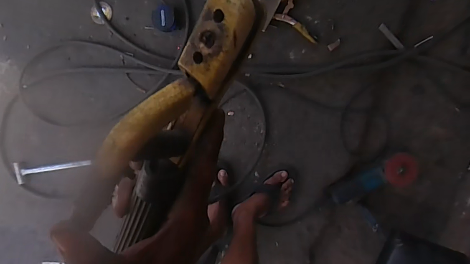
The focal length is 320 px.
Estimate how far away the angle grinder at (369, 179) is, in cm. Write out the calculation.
Opposite edges: (334, 202), (416, 161)
Real span ≈ 30.0 cm
Apparent span = √((416 - 334)² + (202 - 161)²) = 92 px
Depth = focal length × real span / apparent span = 320 × 30.0 / 92 = 104.3 cm
